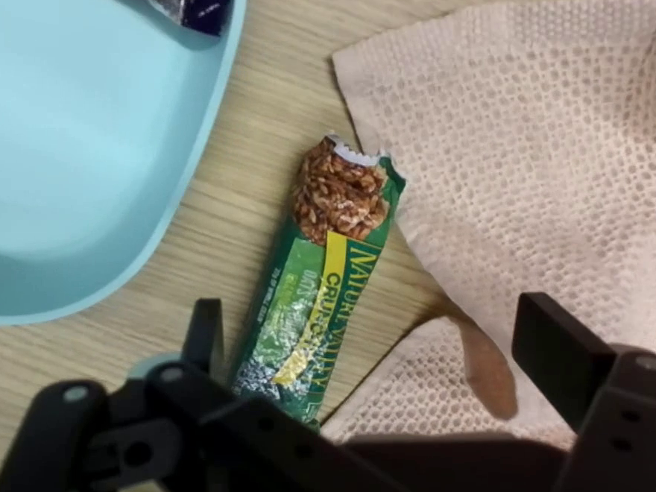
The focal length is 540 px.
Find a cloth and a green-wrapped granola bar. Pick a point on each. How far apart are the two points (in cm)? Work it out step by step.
Cloth: pixel (548, 109), depth: about 22.3 cm
Green-wrapped granola bar: pixel (349, 185), depth: about 20.8 cm
Gap in the image plane: about 9.0 cm
Depth gap = 22.3 - 20.8 = 1.5 cm
Total distance = sqrt(gap in the image plane^2 + depth gap^2) = sqrt(9.0^2 + 1.5^2) = 9.1 cm
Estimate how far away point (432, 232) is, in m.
0.230
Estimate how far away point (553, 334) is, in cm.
13.6
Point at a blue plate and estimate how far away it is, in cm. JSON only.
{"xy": [1, 113], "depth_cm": 20.5}
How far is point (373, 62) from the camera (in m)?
0.211
